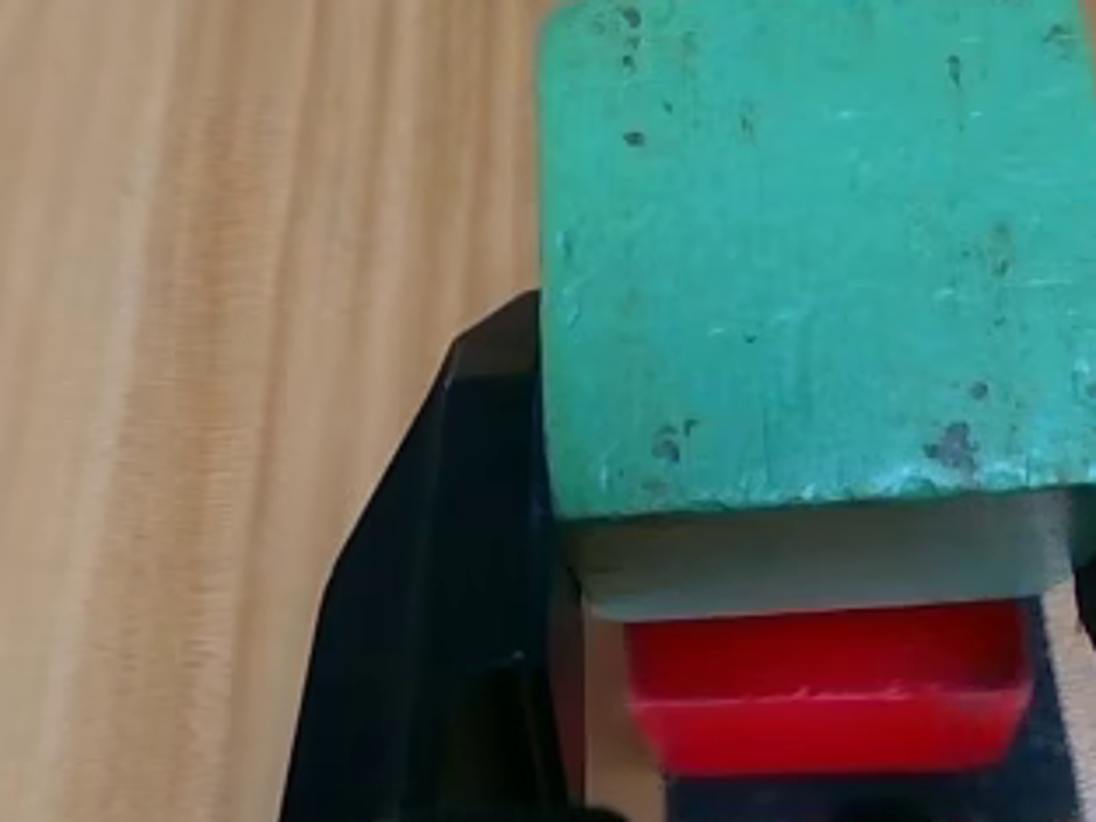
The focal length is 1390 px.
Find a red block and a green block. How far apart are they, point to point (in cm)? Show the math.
Red block: at (852, 687), depth: about 12.8 cm
Green block: at (852, 355), depth: about 9.0 cm
Gap in the image plane: about 3.4 cm
Depth gap = 12.8 - 9.0 = 3.8 cm
Straight-line distance = sqrt(gap in the image plane^2 + depth gap^2) = sqrt(3.4^2 + 3.8^2) = 5.1 cm
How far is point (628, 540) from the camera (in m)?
0.09
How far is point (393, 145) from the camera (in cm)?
22.3
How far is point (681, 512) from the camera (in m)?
0.09
